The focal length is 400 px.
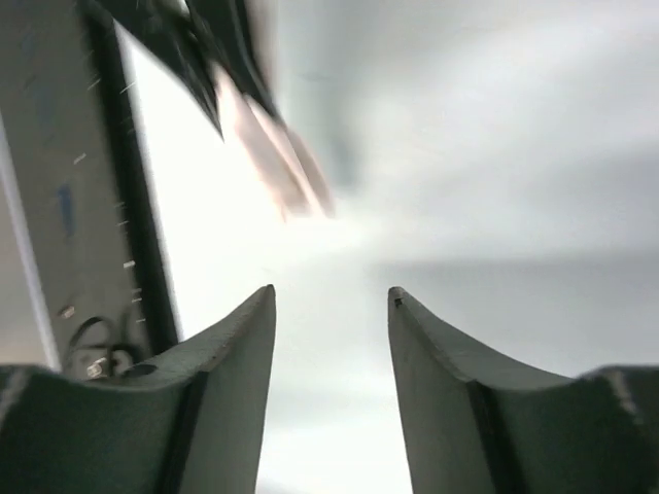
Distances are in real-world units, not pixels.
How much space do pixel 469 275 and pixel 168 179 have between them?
207mm

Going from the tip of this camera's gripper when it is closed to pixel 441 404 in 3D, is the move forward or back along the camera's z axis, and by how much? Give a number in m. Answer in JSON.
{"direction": "back", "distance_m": 0.075}

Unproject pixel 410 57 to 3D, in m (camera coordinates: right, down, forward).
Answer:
(0.038, -0.096, 0.200)

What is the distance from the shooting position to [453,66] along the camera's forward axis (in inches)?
7.59

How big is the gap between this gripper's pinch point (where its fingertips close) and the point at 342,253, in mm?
86

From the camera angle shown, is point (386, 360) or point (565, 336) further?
point (386, 360)

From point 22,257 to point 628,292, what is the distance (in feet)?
1.469

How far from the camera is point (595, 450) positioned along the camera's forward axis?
36mm

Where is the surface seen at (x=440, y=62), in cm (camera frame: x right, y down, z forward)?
(5.2, -9.1, 19.5)

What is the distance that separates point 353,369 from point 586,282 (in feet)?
0.439

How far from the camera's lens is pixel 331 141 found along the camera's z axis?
0.225 metres

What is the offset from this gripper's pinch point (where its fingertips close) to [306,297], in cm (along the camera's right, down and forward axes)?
(-1.6, 1.3, 10.0)

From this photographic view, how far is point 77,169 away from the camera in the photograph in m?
0.308

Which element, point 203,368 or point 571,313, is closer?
point 203,368

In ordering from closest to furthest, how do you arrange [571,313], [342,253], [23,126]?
[571,313]
[342,253]
[23,126]

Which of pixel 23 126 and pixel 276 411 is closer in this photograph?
pixel 276 411

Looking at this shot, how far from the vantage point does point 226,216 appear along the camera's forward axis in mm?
263

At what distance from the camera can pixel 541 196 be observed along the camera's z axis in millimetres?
187

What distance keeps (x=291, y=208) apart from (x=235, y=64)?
61 millimetres

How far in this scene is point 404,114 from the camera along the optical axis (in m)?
0.206

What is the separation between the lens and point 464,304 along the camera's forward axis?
21.0 centimetres

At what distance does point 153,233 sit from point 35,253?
0.133 metres

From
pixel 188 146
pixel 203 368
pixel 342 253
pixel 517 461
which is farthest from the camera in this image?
pixel 188 146

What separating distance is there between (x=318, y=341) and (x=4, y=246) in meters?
0.319

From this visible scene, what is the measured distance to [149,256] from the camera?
308mm

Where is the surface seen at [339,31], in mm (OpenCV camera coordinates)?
(3, -116, 212)

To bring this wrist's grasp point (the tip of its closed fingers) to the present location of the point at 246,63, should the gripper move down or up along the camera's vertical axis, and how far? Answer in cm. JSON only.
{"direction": "up", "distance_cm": 8.8}
